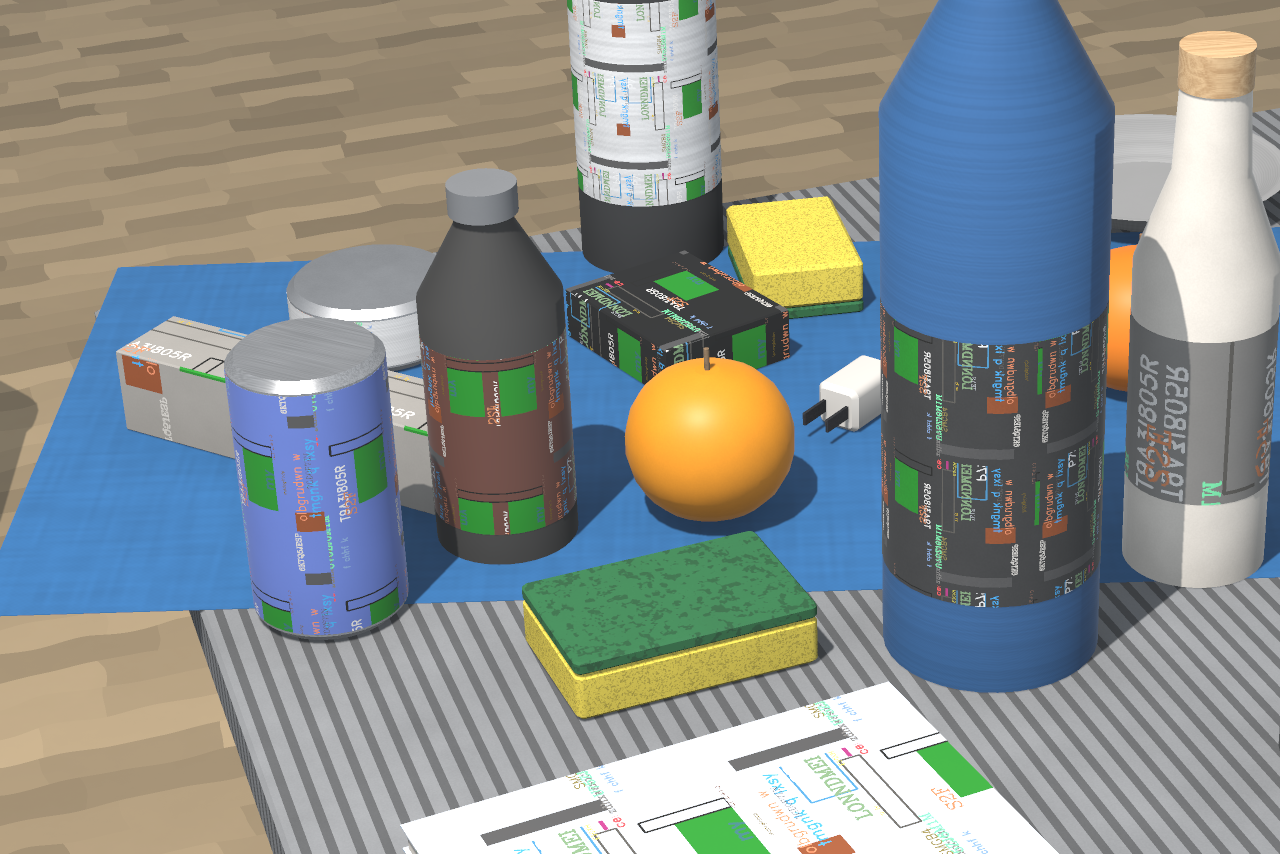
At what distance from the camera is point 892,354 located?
1.118 meters

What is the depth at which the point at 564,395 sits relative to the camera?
1.249 metres

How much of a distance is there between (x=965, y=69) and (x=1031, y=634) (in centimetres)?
23.5

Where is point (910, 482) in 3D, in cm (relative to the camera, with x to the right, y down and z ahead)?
(10.5, 2.2, 113.3)

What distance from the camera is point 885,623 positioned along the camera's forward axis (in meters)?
1.187

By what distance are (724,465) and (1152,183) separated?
17.35 inches

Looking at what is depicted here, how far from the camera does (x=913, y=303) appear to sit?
1095 mm

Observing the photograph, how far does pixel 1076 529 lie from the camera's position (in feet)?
3.729

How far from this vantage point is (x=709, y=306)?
142.1cm

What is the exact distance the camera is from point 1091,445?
1.127 metres

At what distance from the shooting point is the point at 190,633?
237.8 centimetres

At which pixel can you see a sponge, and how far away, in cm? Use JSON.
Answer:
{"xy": [669, 623], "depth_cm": 116.4}

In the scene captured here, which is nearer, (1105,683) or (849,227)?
(1105,683)

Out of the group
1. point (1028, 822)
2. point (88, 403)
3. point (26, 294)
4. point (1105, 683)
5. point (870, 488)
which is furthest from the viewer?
point (26, 294)

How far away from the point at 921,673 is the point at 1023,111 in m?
0.246

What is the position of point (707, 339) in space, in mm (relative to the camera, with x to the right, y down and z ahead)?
(32, -42, 1393)

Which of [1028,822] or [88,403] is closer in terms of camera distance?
[1028,822]

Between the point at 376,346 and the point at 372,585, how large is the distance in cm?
10.2

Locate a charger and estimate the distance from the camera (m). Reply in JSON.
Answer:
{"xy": [849, 396], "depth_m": 1.347}
